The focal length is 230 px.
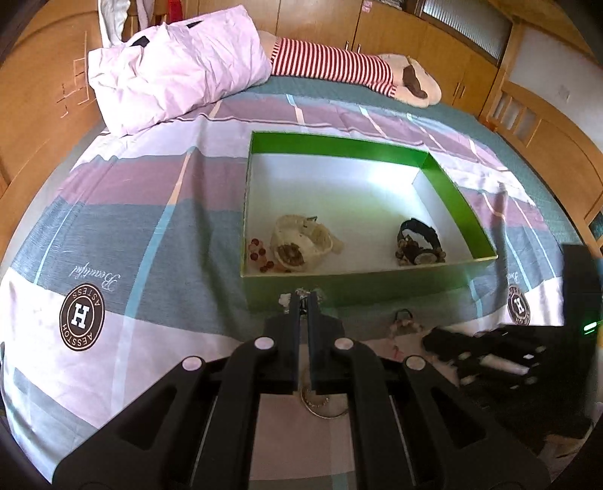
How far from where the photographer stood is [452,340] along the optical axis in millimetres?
149

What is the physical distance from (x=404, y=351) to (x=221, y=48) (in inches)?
29.56

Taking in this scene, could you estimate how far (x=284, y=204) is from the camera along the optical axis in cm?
29.4

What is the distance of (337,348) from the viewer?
77mm

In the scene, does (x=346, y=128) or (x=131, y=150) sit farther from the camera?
(x=346, y=128)

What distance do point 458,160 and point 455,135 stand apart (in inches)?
7.09

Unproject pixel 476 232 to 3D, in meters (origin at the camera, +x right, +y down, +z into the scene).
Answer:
(0.220, -0.010, 0.230)

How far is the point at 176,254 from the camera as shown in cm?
22.6

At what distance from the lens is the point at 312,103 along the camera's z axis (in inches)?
21.35

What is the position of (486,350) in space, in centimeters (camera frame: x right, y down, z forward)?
(14.5, 8.6, 12.2)

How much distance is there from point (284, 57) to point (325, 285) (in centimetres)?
88.4

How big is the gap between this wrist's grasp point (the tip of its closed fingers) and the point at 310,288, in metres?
0.044

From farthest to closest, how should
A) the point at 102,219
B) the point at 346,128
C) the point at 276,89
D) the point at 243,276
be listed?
1. the point at 276,89
2. the point at 346,128
3. the point at 102,219
4. the point at 243,276

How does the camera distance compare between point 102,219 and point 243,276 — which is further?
point 102,219

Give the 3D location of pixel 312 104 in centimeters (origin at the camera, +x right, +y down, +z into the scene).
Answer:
(3.0, -35.9, 53.9)

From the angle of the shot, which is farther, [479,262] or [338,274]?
[479,262]

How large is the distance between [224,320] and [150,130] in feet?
1.472

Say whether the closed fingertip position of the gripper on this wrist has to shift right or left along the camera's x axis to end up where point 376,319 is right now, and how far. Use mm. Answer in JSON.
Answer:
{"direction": "right", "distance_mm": 75}

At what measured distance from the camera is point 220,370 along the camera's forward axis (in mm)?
69

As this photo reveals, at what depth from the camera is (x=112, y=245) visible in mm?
218

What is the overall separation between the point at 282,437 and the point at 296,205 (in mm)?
258

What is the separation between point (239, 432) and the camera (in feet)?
0.134

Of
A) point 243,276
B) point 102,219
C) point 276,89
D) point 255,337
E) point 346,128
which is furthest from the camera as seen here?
point 276,89

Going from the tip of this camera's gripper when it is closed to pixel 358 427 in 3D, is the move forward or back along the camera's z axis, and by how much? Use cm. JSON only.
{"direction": "back", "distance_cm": 8.6}

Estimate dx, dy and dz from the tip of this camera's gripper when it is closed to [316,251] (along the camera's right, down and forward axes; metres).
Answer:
(0.014, -0.025, 0.088)

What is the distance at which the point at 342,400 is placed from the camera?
165mm

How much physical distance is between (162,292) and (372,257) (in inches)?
9.16
